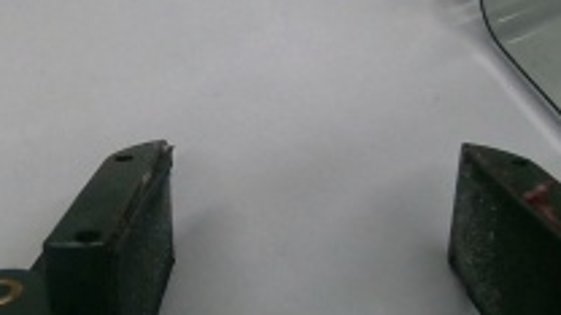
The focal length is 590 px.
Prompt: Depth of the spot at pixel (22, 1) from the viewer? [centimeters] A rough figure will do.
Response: 14

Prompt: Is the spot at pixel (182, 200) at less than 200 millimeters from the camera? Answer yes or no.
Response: Yes.

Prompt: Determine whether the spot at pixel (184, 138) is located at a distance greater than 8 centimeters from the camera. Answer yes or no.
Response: Yes.

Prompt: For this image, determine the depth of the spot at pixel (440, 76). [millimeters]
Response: 133

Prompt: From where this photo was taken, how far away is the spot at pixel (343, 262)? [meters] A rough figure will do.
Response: 0.11

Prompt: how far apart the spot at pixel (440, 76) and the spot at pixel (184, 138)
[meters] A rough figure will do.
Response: 0.06

